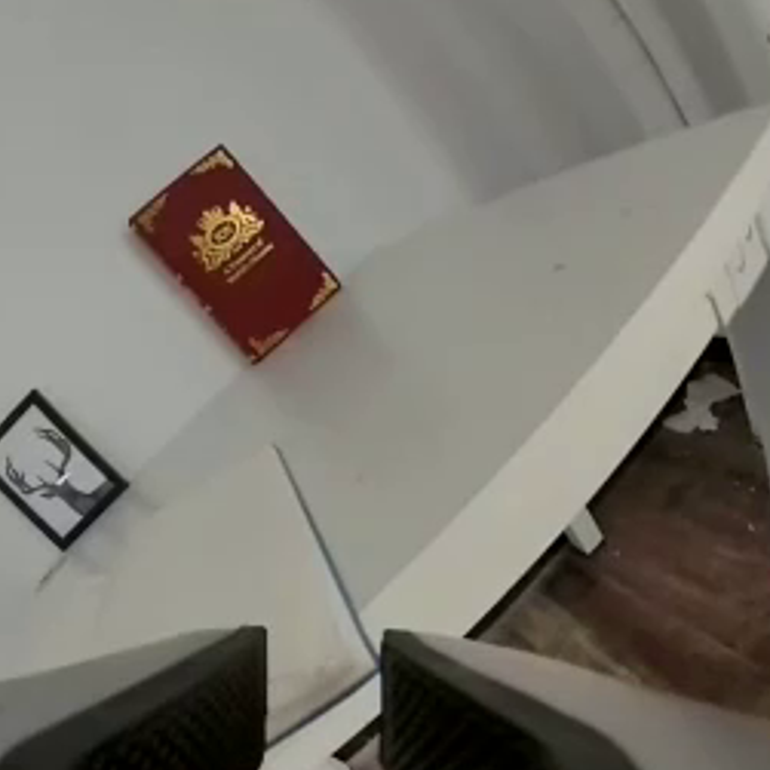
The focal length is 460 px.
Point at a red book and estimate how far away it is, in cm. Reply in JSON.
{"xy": [213, 225], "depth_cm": 60.8}
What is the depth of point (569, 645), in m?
0.749
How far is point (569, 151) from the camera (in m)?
0.772
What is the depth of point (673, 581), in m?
0.697
